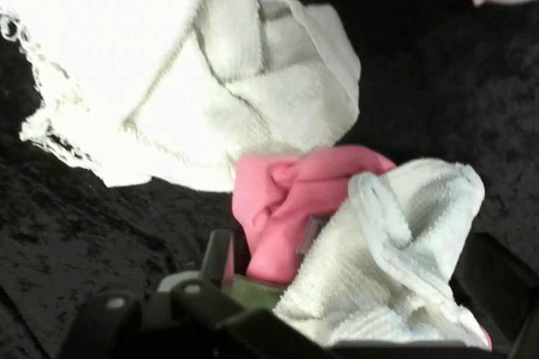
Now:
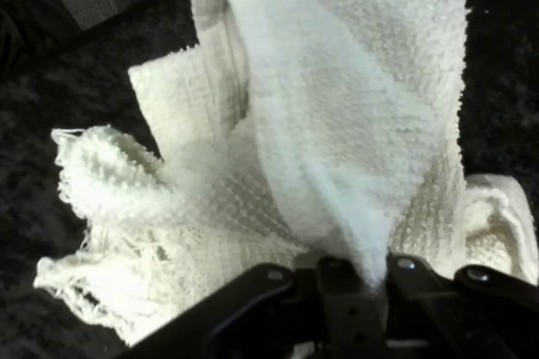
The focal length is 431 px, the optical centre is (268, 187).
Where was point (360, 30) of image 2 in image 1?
out of view
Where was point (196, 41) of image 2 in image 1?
out of view
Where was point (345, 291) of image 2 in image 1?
on the gripper
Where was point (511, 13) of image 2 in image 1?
out of view
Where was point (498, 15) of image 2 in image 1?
out of view
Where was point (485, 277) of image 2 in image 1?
on the gripper
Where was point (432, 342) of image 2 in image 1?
on the gripper
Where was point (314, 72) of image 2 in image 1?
out of view
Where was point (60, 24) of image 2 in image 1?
out of view
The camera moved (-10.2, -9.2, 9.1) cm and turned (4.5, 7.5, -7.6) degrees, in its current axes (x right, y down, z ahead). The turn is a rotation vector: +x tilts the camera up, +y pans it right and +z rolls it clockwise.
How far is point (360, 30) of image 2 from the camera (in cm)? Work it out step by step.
In image 1: out of view, so can't triangulate
Depth by eye ~ 13.9 cm
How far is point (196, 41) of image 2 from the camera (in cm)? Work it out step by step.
In image 1: out of view, so can't triangulate
Depth by eye ~ 21.7 cm
